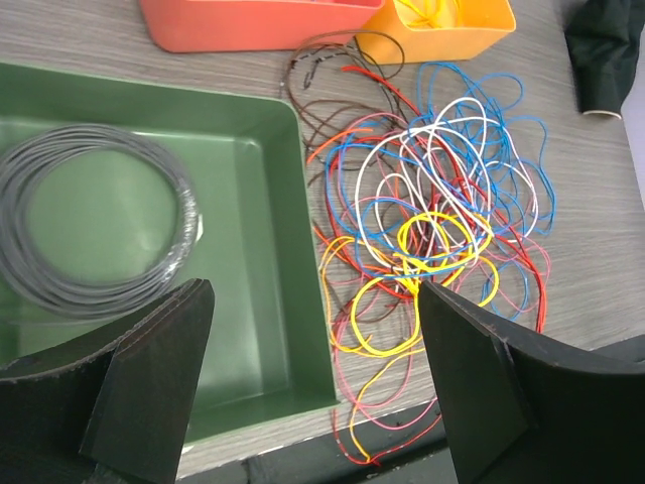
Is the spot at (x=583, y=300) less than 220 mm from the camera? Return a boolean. false
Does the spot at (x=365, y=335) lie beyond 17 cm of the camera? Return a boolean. true
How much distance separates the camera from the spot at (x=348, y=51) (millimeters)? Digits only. 371
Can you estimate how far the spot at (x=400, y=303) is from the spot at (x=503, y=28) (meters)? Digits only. 0.331
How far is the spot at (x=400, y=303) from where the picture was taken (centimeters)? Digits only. 35.2
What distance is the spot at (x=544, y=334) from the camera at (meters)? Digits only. 0.450
